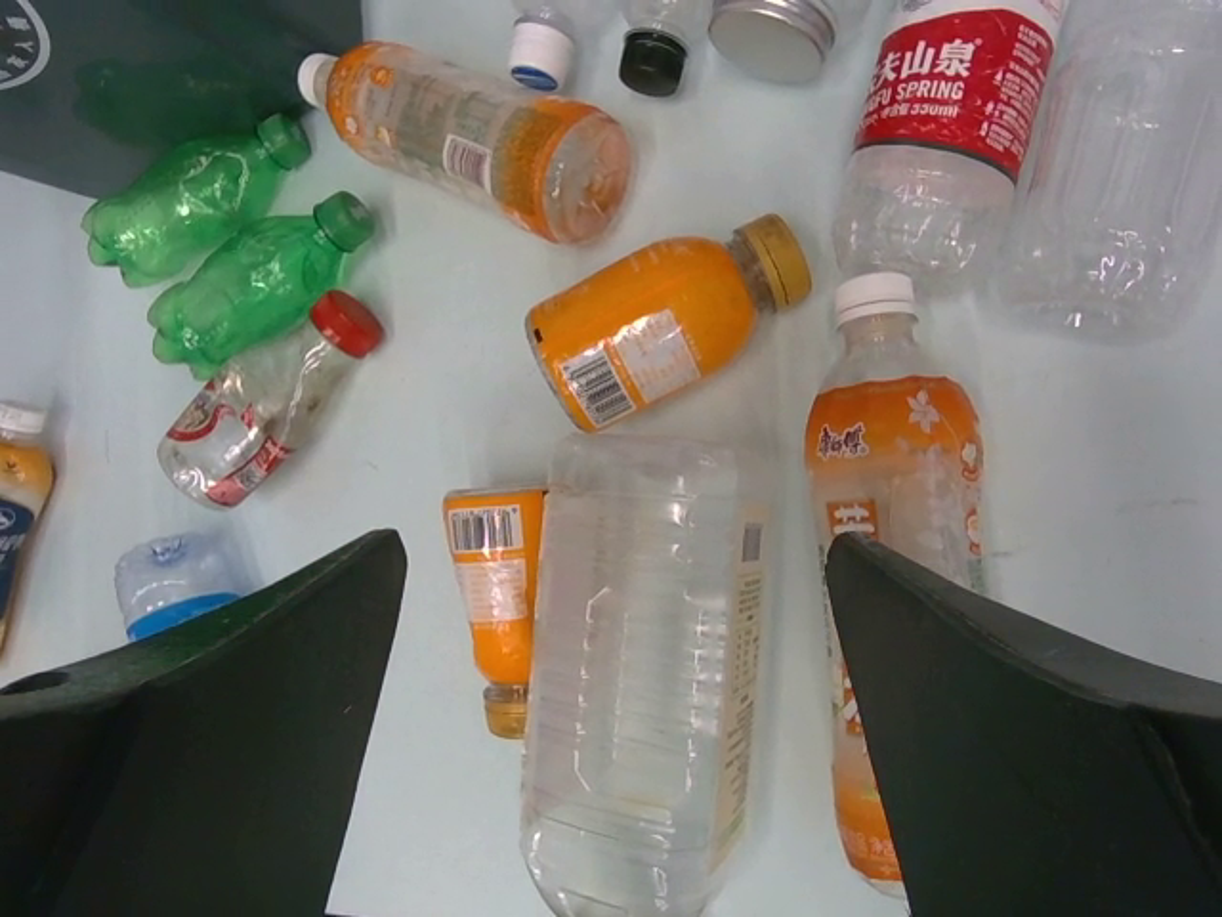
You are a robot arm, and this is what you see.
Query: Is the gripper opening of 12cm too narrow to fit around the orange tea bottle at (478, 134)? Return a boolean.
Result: false
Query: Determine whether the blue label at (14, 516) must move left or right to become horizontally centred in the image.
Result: right
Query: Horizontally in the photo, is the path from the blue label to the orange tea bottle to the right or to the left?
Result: right
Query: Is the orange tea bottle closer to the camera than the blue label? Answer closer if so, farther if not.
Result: closer
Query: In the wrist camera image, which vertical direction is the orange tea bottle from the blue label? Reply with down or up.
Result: up
